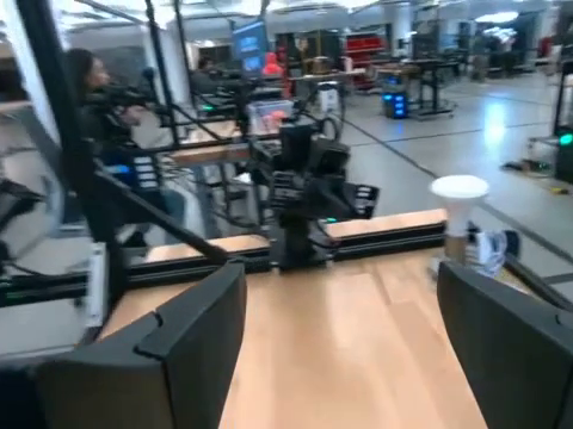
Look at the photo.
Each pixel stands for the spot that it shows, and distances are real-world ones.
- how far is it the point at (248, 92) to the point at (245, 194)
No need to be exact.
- 1.2m.
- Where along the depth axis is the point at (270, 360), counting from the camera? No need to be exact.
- 0.5m.
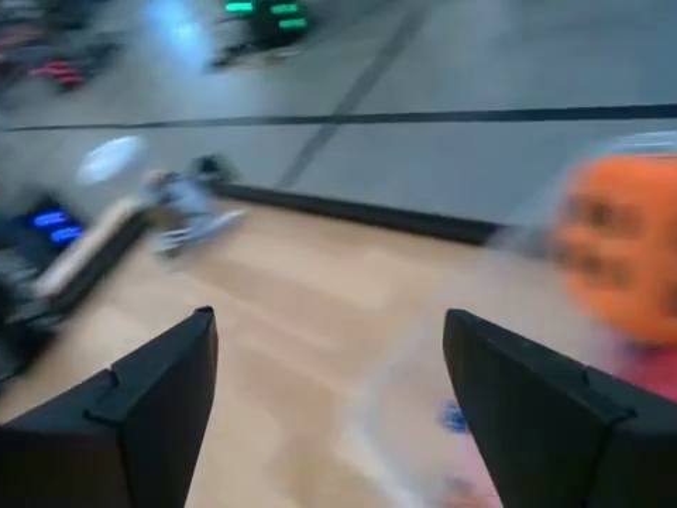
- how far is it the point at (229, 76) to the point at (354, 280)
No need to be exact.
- 3.7m.
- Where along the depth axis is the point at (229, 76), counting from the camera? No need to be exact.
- 3.7m.
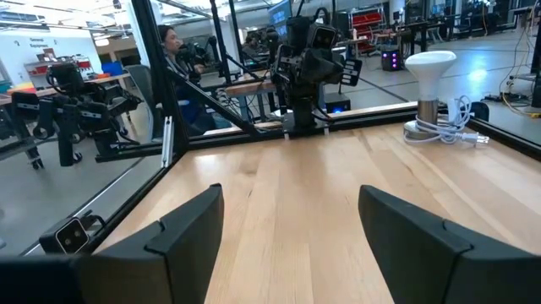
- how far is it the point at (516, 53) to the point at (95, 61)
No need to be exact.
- 6.9m.
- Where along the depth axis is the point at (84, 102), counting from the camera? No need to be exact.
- 0.7m.
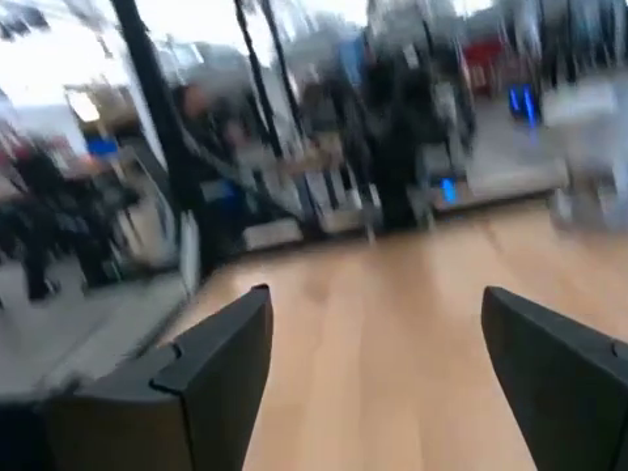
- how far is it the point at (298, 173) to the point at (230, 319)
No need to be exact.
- 2.1m.
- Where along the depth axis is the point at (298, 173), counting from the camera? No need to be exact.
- 2.1m.
